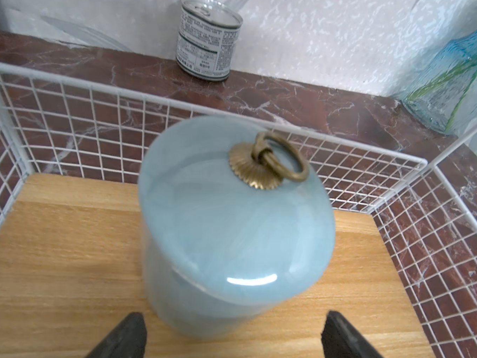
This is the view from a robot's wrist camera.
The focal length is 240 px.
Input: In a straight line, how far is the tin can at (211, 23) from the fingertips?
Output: 28.0 cm
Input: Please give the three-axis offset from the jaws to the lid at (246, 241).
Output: right by 0.3 cm, up by 4.3 cm, back by 0.6 cm
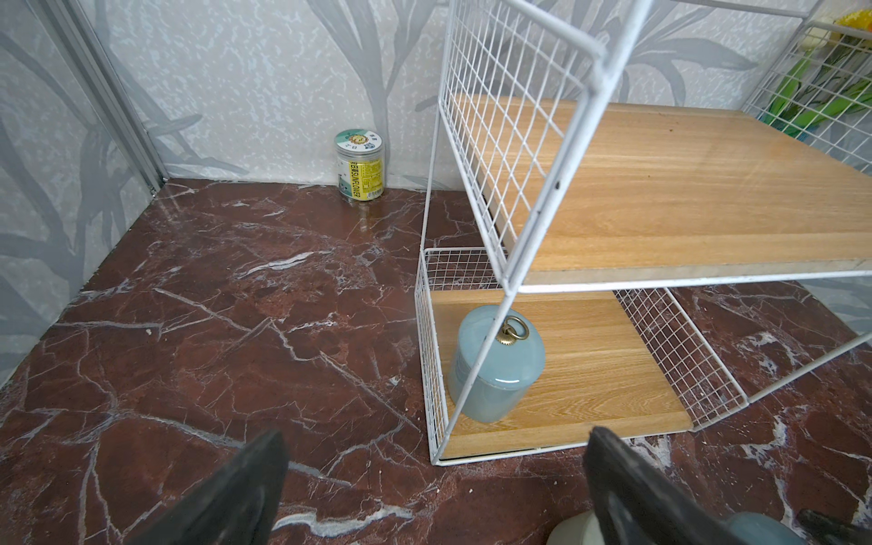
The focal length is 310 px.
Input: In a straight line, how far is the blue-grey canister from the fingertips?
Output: 18.1 cm
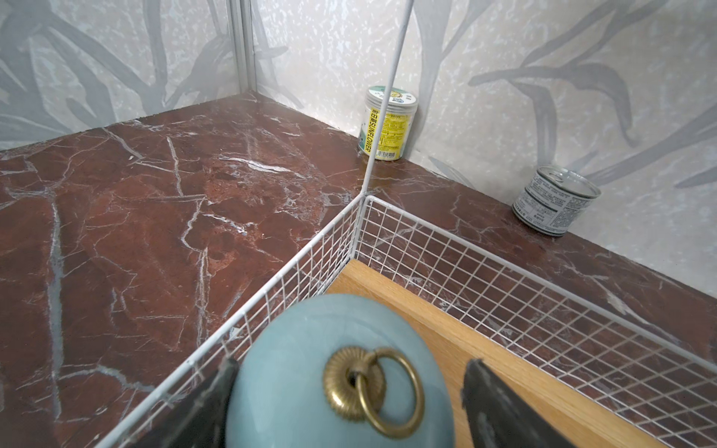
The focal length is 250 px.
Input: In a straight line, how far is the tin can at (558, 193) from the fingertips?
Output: 35.4 cm
